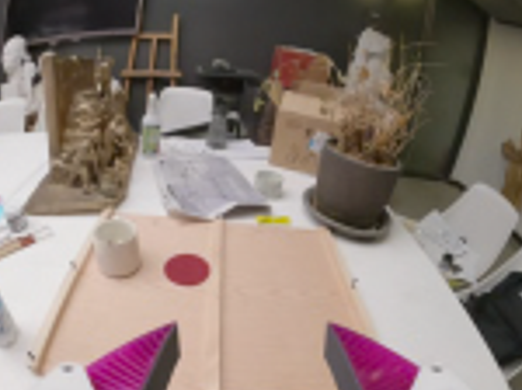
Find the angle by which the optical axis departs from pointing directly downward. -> ~63°.
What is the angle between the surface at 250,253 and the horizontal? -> ~2°.
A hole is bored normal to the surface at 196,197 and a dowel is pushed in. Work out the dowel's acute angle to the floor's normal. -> ~3°.
